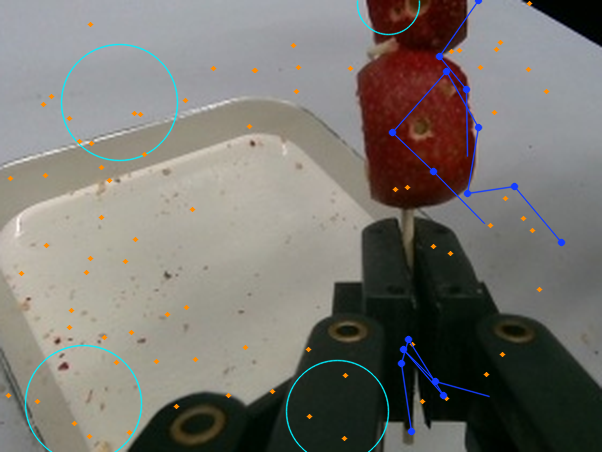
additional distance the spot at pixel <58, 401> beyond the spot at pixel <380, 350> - 79 mm.
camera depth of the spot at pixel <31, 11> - 297 mm.
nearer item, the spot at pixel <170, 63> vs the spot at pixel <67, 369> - The spot at pixel <67, 369>.
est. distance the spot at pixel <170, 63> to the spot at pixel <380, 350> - 257 mm.
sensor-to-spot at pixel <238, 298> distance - 175 mm.
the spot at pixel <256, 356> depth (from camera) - 161 mm.
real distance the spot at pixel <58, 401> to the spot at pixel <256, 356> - 59 mm.
